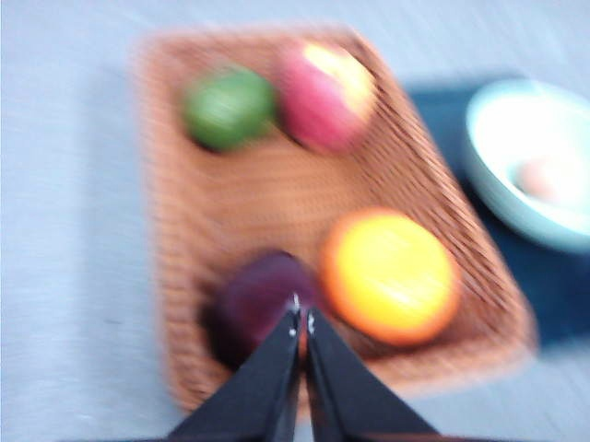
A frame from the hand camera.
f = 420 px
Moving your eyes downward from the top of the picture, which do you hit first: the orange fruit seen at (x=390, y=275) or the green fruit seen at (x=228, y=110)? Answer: the green fruit
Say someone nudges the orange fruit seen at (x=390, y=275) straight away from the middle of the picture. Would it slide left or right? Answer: right
